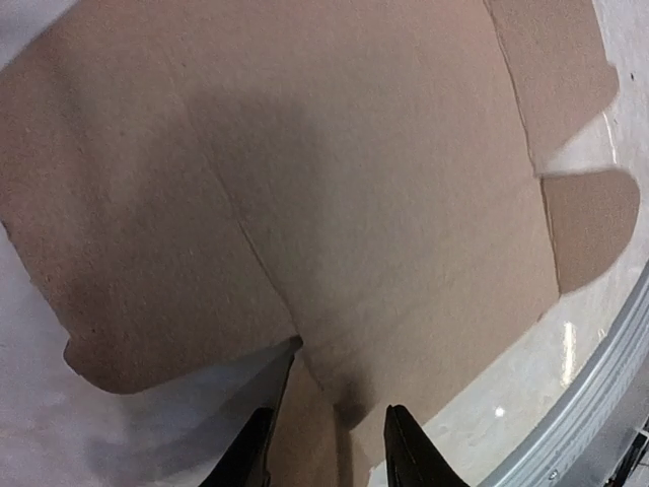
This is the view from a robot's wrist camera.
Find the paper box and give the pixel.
(355, 183)
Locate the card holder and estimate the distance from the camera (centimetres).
I can't see the card holder here.
